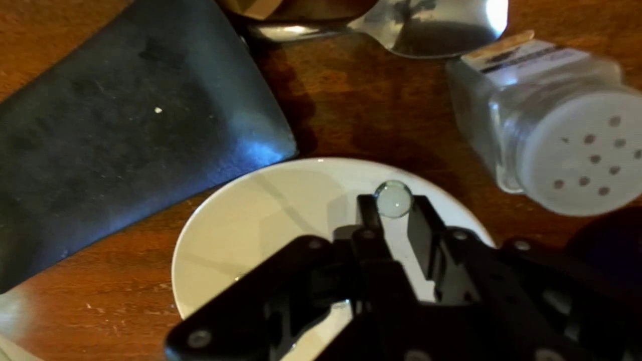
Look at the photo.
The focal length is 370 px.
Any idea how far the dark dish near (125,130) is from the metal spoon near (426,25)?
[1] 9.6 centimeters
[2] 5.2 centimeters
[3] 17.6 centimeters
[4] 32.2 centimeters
[3]
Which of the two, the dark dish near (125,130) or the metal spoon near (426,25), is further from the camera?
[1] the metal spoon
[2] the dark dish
[2]
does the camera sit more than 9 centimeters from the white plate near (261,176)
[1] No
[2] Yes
[2]
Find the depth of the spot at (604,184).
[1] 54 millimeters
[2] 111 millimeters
[2]
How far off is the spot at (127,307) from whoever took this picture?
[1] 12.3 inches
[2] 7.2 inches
[1]
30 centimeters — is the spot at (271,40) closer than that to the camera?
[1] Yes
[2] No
[1]
